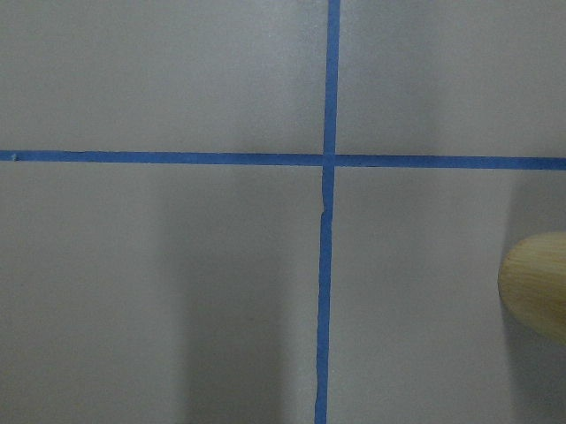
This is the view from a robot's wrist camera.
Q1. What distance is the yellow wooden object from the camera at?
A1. 310 millimeters

